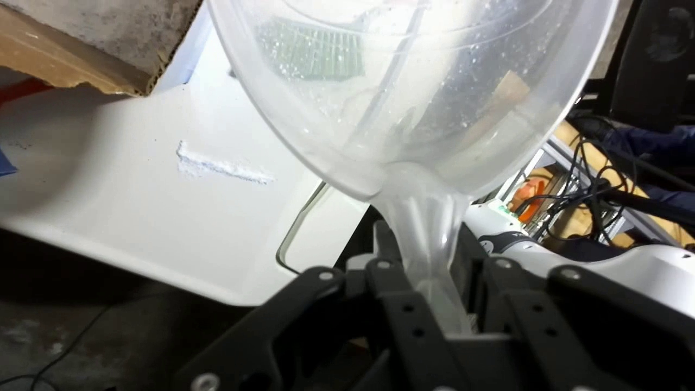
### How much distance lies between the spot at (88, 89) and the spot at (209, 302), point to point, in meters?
The distance is about 1.21 meters.

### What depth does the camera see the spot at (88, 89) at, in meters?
That's 0.45 meters.

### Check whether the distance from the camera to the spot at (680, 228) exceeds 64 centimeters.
Yep

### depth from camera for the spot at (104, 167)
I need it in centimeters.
Approximately 48 centimeters.

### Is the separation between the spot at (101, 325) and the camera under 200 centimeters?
Yep

